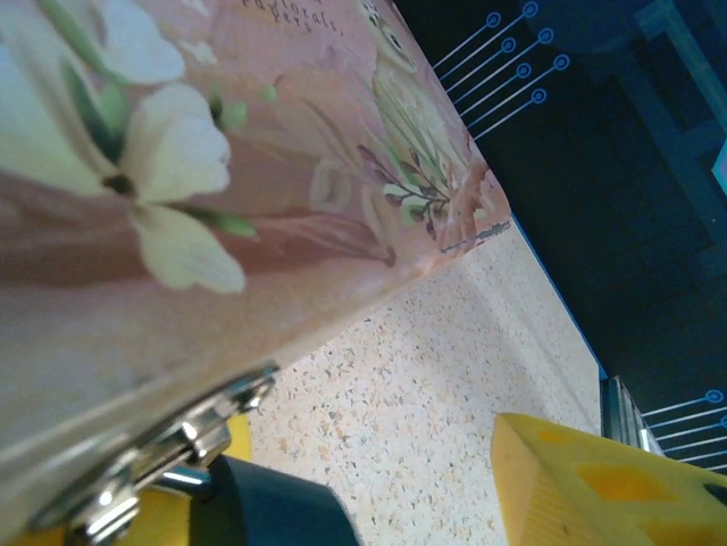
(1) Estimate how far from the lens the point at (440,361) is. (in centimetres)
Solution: 23.7
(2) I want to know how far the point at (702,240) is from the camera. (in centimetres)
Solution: 50.7
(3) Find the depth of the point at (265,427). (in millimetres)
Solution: 135
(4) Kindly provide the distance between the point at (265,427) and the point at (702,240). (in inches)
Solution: 22.4
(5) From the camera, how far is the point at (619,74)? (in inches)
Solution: 19.8
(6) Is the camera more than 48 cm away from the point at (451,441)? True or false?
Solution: false
